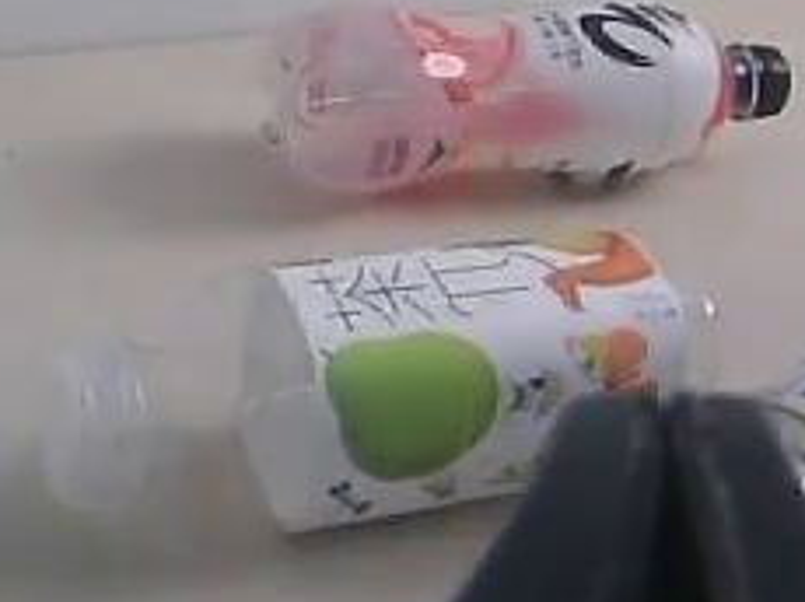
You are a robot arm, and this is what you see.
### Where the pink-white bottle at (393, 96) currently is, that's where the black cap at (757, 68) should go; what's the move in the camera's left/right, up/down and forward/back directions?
Left by 132 mm, then down by 9 mm, then back by 83 mm.

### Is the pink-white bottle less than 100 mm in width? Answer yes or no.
Yes.

